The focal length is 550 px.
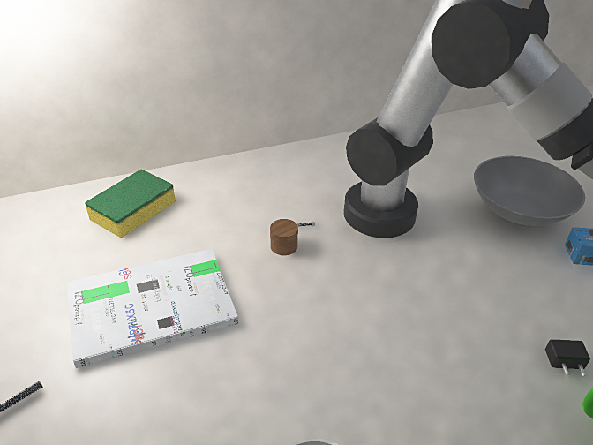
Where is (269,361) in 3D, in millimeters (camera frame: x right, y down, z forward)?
(-32, 165, 651)

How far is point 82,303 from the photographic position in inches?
27.47

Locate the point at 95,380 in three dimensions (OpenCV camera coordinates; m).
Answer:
(-0.229, 0.180, 0.627)

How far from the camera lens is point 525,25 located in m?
0.541

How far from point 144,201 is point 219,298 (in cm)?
22.0

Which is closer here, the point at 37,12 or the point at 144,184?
the point at 37,12

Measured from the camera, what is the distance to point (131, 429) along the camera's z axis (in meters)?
0.581

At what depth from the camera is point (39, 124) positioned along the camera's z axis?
83.7cm

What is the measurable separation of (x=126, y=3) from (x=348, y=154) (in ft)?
1.249

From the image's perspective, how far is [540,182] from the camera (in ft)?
3.002

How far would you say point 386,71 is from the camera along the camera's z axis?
1.020m

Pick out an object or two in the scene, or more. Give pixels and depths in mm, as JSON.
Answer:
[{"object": "sponge", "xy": [130, 202], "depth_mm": 826}, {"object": "bowl", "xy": [528, 190], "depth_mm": 919}, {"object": "cylinder", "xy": [283, 237], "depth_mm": 772}]

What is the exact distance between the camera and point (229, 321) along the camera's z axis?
0.686 metres

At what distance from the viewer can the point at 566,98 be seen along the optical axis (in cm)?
55.0

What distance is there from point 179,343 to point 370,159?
1.152 ft

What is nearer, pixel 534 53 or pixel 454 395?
pixel 534 53

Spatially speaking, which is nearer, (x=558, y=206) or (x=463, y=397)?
(x=463, y=397)

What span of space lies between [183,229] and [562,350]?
541 mm
